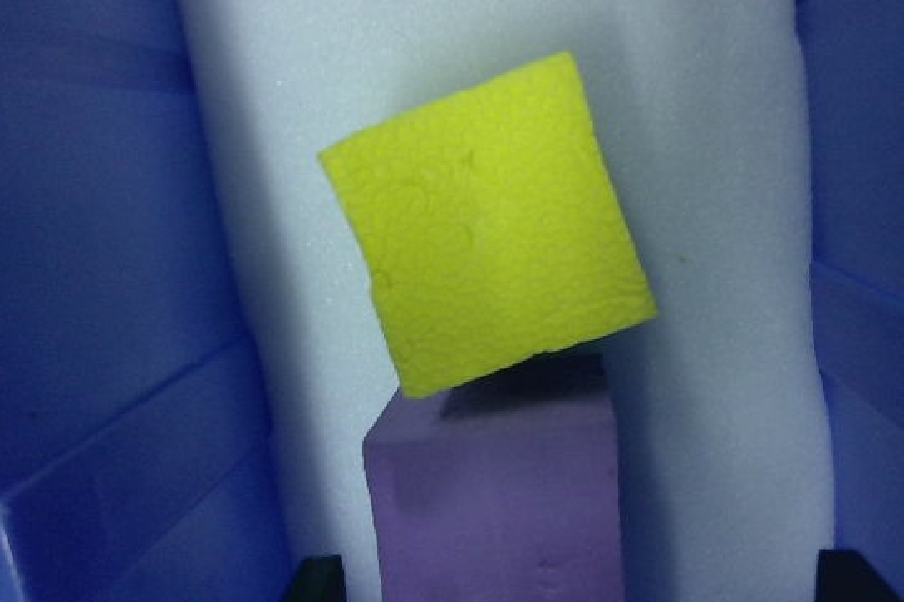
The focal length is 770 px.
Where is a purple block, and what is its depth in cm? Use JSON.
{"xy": [497, 536], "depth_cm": 17.6}
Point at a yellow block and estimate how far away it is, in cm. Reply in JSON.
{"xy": [486, 245], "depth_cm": 16.2}
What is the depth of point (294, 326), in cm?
23.1
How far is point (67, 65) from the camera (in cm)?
17.0
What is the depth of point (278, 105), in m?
0.219
